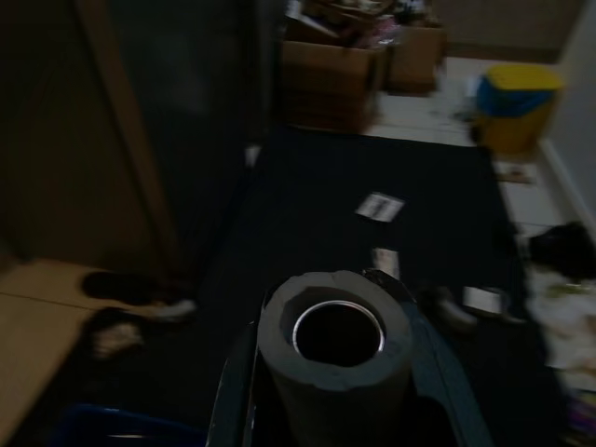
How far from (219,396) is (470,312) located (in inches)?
39.31

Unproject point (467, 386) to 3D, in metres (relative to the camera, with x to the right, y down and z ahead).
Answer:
(0.030, 0.030, 0.068)

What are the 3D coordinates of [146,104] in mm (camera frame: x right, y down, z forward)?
(-287, -213, 705)

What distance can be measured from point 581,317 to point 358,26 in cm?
120.3

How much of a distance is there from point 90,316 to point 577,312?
117.8 cm

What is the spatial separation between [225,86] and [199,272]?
50.7cm

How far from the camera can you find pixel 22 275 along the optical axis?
3.431 ft

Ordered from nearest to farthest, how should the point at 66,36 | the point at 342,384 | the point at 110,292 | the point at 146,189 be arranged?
the point at 342,384, the point at 66,36, the point at 146,189, the point at 110,292

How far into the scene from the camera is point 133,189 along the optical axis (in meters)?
0.799

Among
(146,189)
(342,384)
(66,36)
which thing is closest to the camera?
(342,384)

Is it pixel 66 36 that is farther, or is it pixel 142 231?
pixel 142 231

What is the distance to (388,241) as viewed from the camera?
1.117 meters

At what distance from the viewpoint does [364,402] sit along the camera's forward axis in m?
0.062

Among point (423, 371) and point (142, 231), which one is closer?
point (423, 371)

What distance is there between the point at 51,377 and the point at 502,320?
1.054 metres

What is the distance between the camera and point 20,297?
99.1 cm

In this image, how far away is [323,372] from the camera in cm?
6.2

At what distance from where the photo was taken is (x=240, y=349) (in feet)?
0.234

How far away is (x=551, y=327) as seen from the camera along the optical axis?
910mm

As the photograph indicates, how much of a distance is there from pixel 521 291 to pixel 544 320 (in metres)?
0.091

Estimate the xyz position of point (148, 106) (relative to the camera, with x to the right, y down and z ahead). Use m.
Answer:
(-0.285, -0.211, 0.709)

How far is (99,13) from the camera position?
567 millimetres

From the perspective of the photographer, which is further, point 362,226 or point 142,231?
point 362,226
